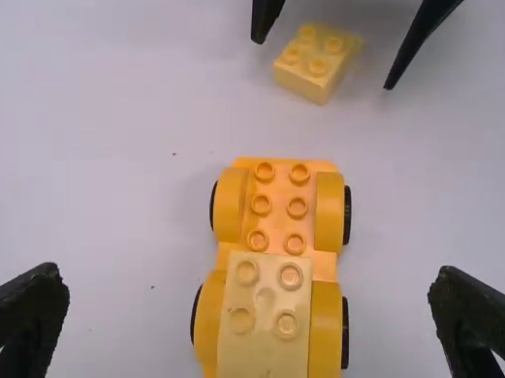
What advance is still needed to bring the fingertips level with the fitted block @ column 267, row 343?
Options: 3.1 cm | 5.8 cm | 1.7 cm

1.7 cm

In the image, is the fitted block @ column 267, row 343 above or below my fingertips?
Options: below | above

below

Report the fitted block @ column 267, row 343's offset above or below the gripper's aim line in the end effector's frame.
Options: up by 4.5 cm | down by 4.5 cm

down by 4.5 cm

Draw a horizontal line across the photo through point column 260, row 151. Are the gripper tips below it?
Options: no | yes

yes

